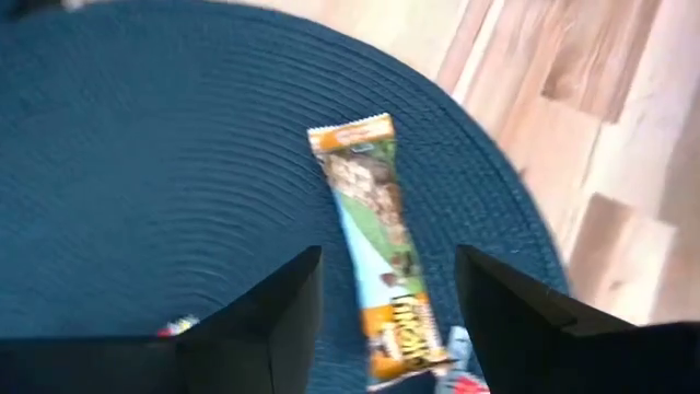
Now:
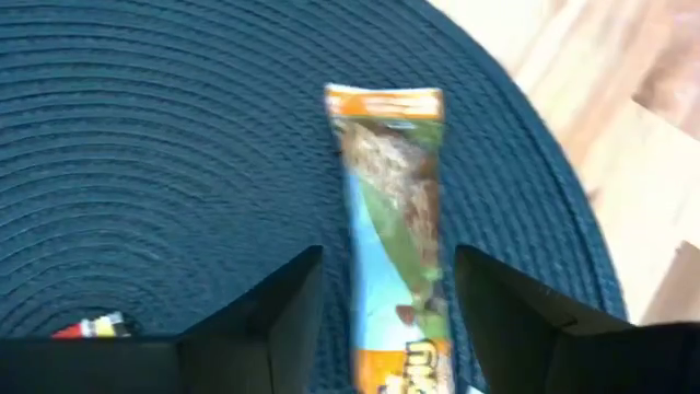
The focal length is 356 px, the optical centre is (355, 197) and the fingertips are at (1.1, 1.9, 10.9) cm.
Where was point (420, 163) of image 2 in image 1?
[381, 173]
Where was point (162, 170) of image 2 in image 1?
[205, 209]
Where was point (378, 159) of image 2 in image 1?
[350, 176]
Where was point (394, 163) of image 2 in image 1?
[361, 177]
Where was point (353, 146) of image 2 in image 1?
[331, 171]
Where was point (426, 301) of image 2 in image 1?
[403, 268]
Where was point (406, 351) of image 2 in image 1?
[393, 304]
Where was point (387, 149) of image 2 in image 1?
[355, 168]
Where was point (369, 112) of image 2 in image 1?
[340, 142]
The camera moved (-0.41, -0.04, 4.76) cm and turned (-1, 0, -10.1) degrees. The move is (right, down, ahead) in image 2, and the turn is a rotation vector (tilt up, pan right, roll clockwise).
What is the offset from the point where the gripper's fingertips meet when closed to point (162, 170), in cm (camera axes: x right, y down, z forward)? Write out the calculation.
Match in image 1: (205, 209)
Lens distortion: small
With the camera's turn undone = (205, 209) rotated by (1, 0, 10.1) degrees = (206, 176)
Shift in x = 206 - 162 = 44 px
Pixels from centre = 206 - 355 = -149 px
Depth = (focal length * move right - pixels from centre * move ahead) / shift = (356 * (-0.41) - (-149) * 4.76) / 44 = (-145.96 - (-709.24)) / 44 = 563.28 / 44 = 12.8 cm
Right of the camera = (x - centre x) * depth / focal length = (162 - 355) * 12.8 / 356 = -6.9 cm
Down from the camera = (y - centre y) * depth / focal length = (170 - 197) * 12.8 / 356 = -1.0 cm
Offset = (right, down, depth) - fingertips = (-6.9, -1.0, 12.8) - (1.1, 1.9, 10.9) = (-8.0, -2.9, 1.9) cm
Between the fingers? no
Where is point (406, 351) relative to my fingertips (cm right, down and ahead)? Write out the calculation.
Match in image 1: (393, 304)
Lens distortion: small
With the camera's turn undone = (393, 304) rotated by (1, 0, 10.1) degrees = (374, 302)
Shift in y = 302 - 351 = -49 px
Pixels from centre = 302 - 197 = 105 px
Depth = (focal length * move down - pixels from centre * move ahead) / shift = (356 * (-0.04) - 105 * 4.76) / (-49) = (-14.24 - 499.8) / (-49) = -514.04 / (-49) = 10.5 cm
Right of the camera = (x - centre x) * depth / focal length = (406 - 355) * 10.5 / 356 = 1.5 cm
Down from the camera = (y - centre y) * depth / focal length = (351 - 197) * 10.5 / 356 = 4.5 cm
Offset = (right, down, depth) - fingertips = (1.5, 4.5, 10.5) - (1.1, 1.9, 10.9) = (0.4, 2.6, -0.4) cm
Between the fingers? no
